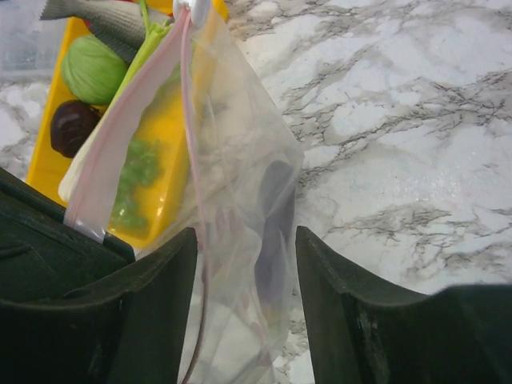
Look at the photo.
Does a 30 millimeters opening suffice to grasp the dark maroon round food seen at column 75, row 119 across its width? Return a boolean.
False

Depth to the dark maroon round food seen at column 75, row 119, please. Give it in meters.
0.445 meters.

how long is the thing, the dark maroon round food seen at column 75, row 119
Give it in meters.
0.082 meters.

